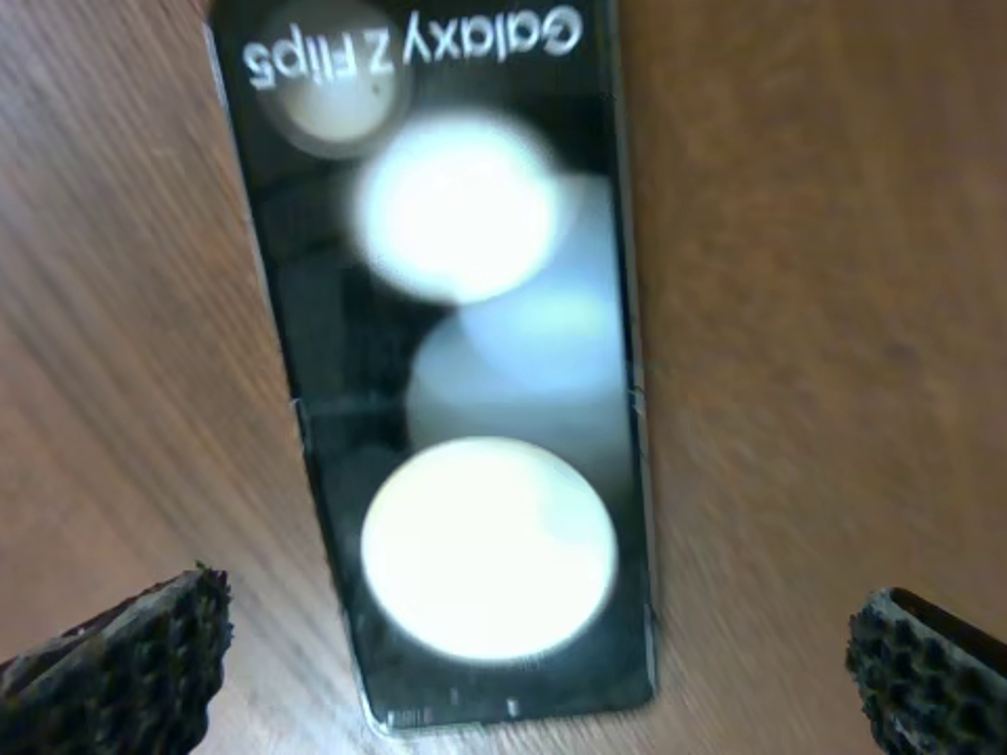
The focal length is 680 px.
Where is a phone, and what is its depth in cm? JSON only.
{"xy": [424, 116], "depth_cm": 12.5}
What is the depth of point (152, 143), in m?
0.131
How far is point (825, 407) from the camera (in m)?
0.152
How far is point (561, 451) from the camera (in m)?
0.145
